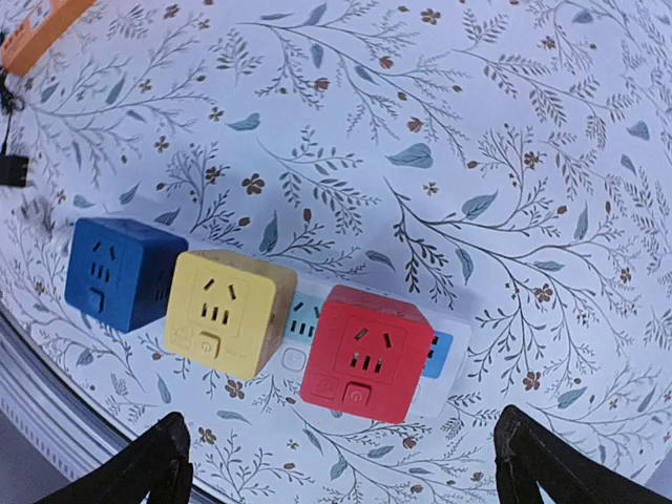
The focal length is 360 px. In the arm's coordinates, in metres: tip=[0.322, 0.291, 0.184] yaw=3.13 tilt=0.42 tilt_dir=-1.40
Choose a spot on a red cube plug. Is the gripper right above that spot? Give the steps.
Red cube plug: pixel (372, 345)
Spot straight below the gripper: (353, 351)
Error right in the picture ~ 0.009 m
Error up in the picture ~ 0.003 m
Picture right, in the arm's axes = (cos(yaw), sin(yaw)) = (cos(3.13), sin(3.13)) = (-1.000, 0.012)
Picture up, in the arm's axes = (-sin(yaw), cos(yaw)) = (-0.012, -1.000)
Move = error right * picture right + error up * picture up = 0.009 * (-1.000, 0.012) + 0.003 * (-0.012, -1.000) = (-0.009, -0.003) m
New position = tip + move = (0.322, 0.291) + (-0.009, -0.003) = (0.313, 0.288) m
Distance to move = sqrt((-0.009)**2 + (-0.003)**2) = 0.009 m
Lined up (within 0.02 m)? 0.009 < 0.02, so yes
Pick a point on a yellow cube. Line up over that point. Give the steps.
Yellow cube: pixel (229, 301)
Spot straight below the gripper: (353, 351)
Error right in the picture ~ -0.063 m
Error up in the picture ~ 0.026 m
Picture right, in the arm's axes = (cos(yaw), sin(yaw)) = (cos(3.13), sin(3.13)) = (-1.000, 0.012)
Picture up, in the arm's axes = (-sin(yaw), cos(yaw)) = (-0.012, -1.000)
Move = error right * picture right + error up * picture up = -0.063 * (-1.000, 0.012) + 0.026 * (-0.012, -1.000) = (0.063, -0.027) m
New position = tip + move = (0.322, 0.291) + (0.063, -0.027) = (0.385, 0.264) m
Distance to move = sqrt(0.063**2 + (-0.027)**2) = 0.069 m
Lined up already (within 0.02 m)? 0.069 >= 0.02, so no
